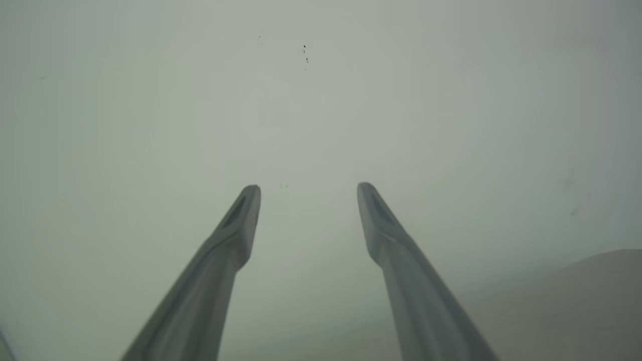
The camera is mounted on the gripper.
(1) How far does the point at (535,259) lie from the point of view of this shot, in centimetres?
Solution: 62.9 centimetres
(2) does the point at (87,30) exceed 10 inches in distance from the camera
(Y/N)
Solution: Y
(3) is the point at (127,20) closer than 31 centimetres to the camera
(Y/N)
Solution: N
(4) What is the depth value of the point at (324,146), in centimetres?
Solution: 52.9 centimetres
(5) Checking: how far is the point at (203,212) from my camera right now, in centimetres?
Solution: 50.7 centimetres
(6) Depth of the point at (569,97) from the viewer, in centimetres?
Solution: 60.2 centimetres
